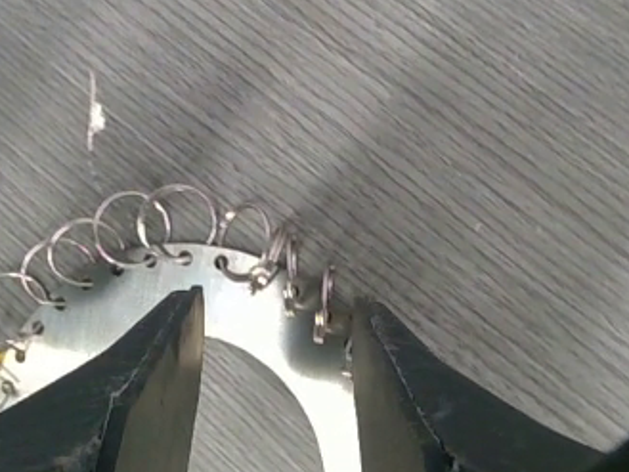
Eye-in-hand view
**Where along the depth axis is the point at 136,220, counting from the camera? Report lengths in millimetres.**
The camera is 227 millimetres from the point at 136,220.

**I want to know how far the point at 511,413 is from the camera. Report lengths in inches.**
Roughly 3.6 inches from the viewpoint.

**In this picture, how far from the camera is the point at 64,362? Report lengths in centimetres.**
The point at 64,362 sits about 23.5 centimetres away.

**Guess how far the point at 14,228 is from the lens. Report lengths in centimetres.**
I'd say 23.8 centimetres.

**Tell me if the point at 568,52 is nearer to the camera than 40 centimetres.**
Yep

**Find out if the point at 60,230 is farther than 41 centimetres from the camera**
Nope

